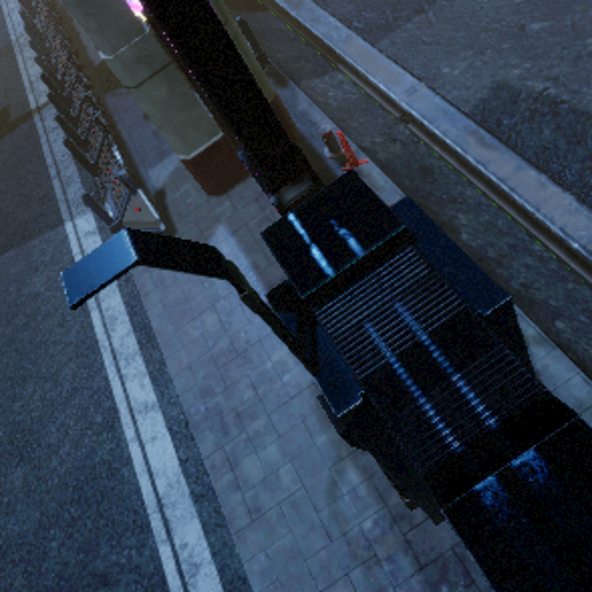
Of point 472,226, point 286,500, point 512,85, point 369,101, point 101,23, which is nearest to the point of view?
point 286,500

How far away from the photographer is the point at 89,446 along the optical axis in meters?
10.9

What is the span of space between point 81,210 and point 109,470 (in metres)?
6.60

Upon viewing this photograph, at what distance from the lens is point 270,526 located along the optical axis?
8.87 meters

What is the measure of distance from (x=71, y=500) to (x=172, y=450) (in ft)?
6.18

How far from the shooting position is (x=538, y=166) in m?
11.5

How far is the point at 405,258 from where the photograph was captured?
585 cm

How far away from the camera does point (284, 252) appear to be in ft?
19.6

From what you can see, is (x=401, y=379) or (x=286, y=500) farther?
(x=286, y=500)

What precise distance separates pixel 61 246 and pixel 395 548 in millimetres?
9759

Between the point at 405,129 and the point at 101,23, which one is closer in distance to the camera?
the point at 101,23

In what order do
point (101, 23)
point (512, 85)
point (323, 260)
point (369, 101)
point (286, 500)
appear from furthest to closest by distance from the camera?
point (369, 101) > point (512, 85) > point (101, 23) > point (286, 500) > point (323, 260)

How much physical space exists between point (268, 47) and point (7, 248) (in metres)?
8.14

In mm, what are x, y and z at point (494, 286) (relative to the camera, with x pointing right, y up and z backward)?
(1649, 97, -5458)

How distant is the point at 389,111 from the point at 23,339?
29.3 ft

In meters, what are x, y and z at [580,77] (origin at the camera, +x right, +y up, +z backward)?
(5.39, 4.19, -12.12)

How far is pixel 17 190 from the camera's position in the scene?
16.2 meters

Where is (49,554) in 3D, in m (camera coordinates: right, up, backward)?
(-3.78, -3.90, -10.06)

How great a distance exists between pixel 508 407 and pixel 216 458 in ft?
19.2

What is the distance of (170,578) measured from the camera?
907cm

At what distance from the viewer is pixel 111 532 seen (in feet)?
32.2

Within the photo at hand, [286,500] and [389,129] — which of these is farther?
[389,129]

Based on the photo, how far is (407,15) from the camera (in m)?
15.3
